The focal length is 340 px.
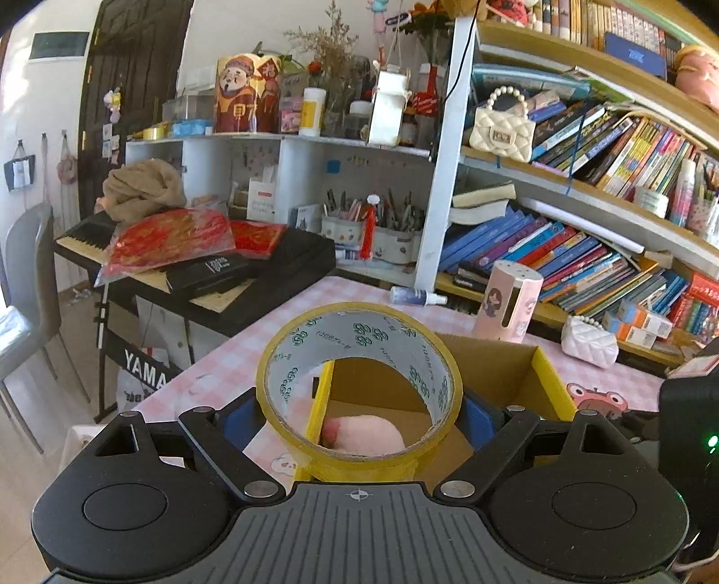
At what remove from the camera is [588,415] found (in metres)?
0.081

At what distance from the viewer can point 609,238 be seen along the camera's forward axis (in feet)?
1.921

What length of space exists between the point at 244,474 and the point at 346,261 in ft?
2.611

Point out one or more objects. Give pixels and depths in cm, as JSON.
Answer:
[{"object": "spray bottle", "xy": [416, 296], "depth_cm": 68.0}, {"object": "yellow cardboard box", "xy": [546, 377], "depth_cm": 32.6}, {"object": "yellow tape roll", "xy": [288, 382], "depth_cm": 14.5}, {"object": "keyboard", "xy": [299, 263], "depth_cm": 69.9}]

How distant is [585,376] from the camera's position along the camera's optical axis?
532mm

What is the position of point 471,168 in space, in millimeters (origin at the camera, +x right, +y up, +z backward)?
(264, 340, -722)

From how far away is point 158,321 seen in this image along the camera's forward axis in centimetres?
123.5

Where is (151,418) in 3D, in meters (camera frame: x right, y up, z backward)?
(-0.249, -0.129, -0.325)

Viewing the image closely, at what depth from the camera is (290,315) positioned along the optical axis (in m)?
0.595

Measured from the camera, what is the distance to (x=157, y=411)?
338 mm

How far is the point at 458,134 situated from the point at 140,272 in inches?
28.70

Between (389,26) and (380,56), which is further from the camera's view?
(380,56)

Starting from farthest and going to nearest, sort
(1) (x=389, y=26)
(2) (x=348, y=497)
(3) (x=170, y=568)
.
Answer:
1. (1) (x=389, y=26)
2. (2) (x=348, y=497)
3. (3) (x=170, y=568)

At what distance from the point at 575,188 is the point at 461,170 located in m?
0.278

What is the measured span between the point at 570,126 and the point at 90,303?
2.703 metres

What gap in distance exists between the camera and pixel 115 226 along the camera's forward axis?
0.798m

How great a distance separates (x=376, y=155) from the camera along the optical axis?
94.0 cm

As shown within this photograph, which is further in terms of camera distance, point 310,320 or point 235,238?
point 235,238
